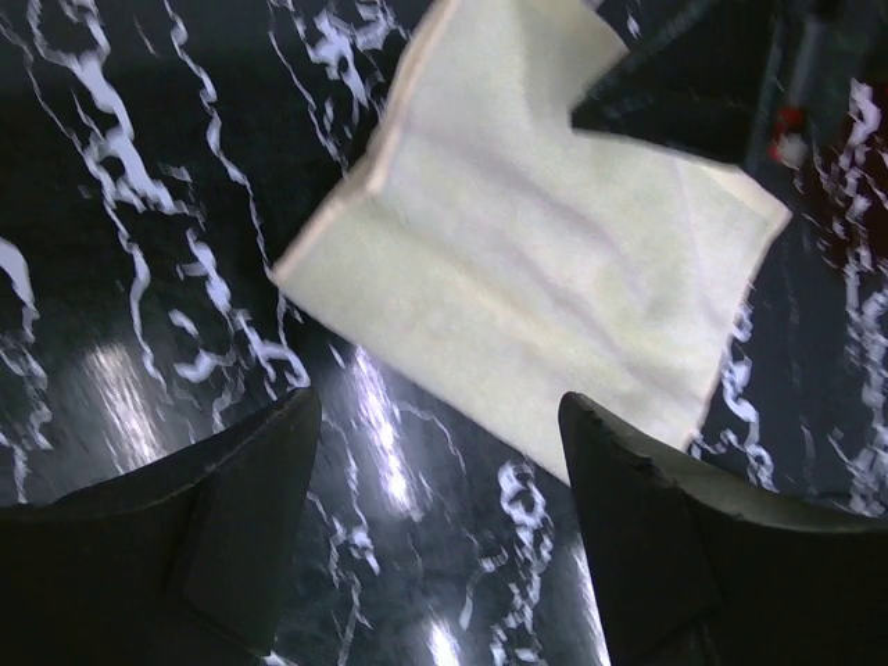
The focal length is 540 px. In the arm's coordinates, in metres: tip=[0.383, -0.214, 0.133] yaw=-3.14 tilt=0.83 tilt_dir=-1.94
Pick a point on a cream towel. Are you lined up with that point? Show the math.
Cream towel: at (514, 257)
Going straight down, the gripper lands at: (349, 351)
Gap right in the image ≈ 0.072 m
Gap up in the image ≈ 0.046 m
Image right, in the arm's axes = (cos(yaw), sin(yaw)) = (cos(-3.14), sin(-3.14)) = (-1.000, -0.002)
Image up, in the arm's axes = (-sin(yaw), cos(yaw)) = (0.002, -1.000)
Move = gap right × image right + gap up × image up = 0.072 × (-1.000, -0.002) + 0.046 × (0.002, -1.000) = (-0.072, -0.046) m
New position = tip + move = (0.383, -0.214) + (-0.072, -0.046) = (0.311, -0.260) m
Distance to move = √((-0.072)² + (-0.046)²) = 0.085 m
Lined up (within 0.02 m)? 0.085 ≥ 0.02, so no
